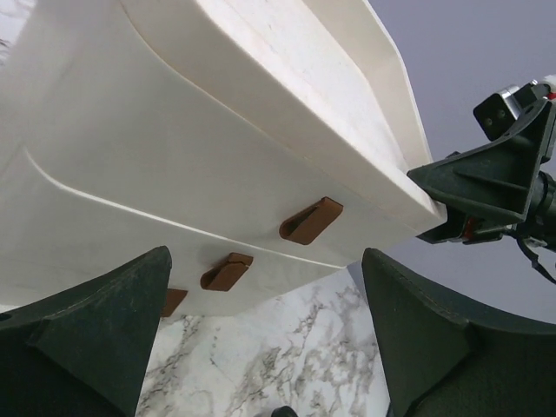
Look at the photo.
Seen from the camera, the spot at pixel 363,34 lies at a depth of 12.3 inches.
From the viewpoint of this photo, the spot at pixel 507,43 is 20.9 inches away.
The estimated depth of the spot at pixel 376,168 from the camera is 7.0 inches.
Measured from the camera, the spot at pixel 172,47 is 4.0 inches away.
